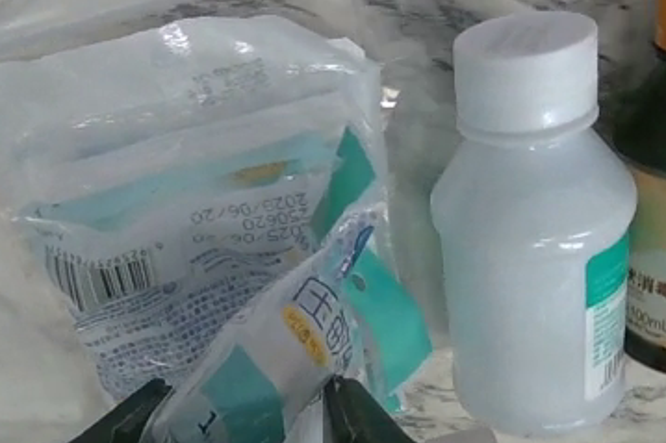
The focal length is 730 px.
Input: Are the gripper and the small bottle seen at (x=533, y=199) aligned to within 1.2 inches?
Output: No.
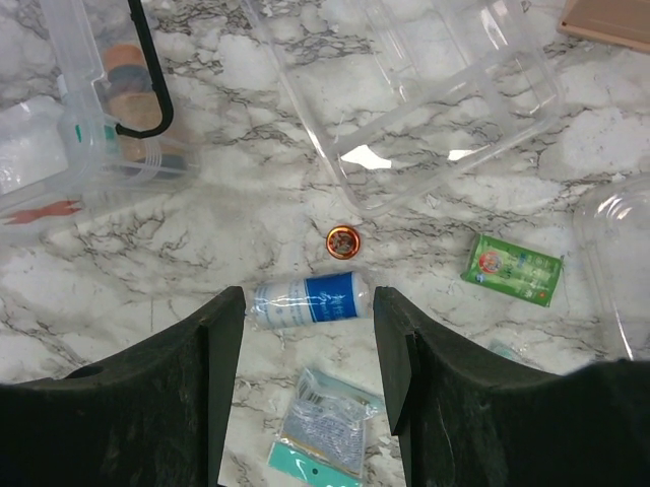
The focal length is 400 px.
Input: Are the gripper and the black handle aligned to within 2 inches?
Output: No.
